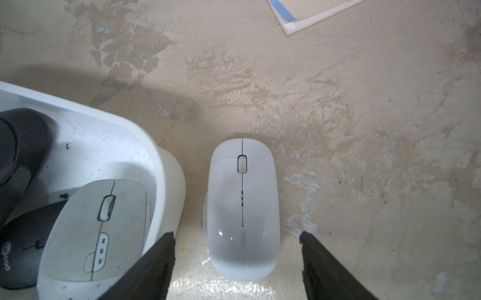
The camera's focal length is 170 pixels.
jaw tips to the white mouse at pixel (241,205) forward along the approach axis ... 3.5 centimeters.
